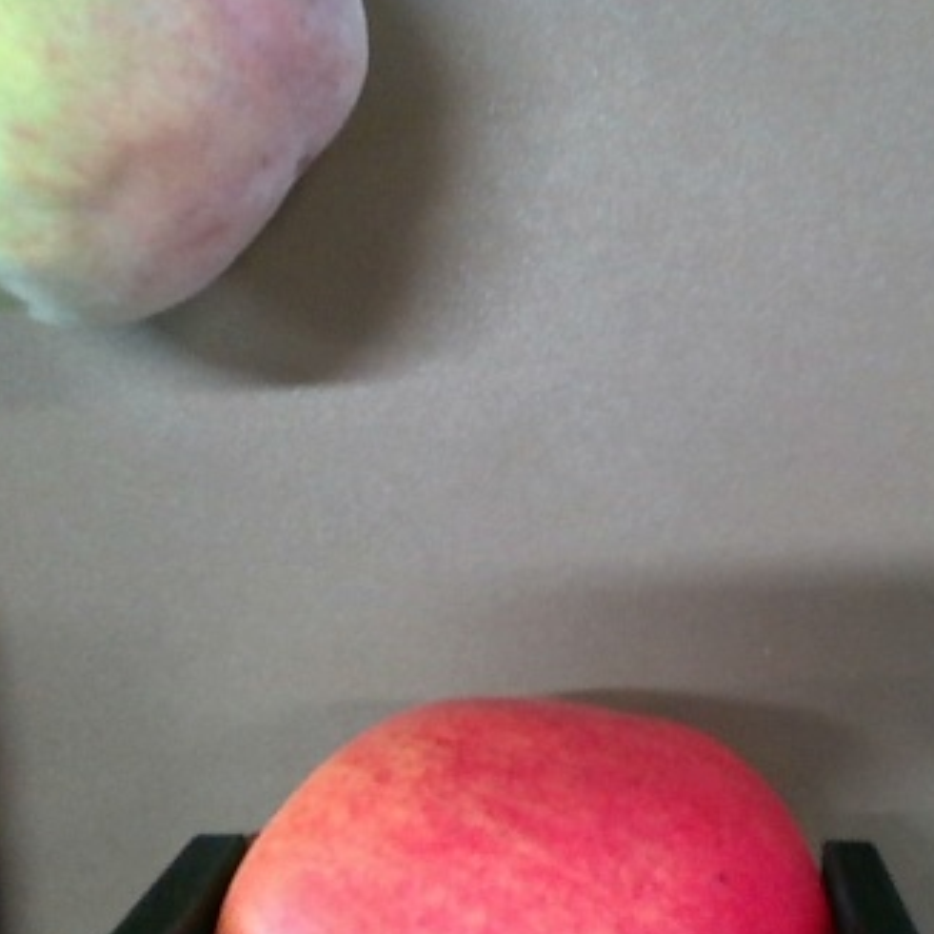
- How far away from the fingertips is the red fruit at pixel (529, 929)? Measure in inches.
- About 2.0 in
